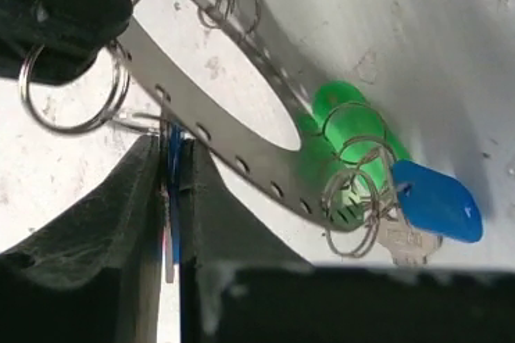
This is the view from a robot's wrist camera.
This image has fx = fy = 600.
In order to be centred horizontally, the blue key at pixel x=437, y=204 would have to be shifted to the left.
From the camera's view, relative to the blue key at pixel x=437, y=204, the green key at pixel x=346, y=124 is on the left.
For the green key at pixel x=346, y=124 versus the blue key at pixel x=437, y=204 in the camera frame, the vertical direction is up.
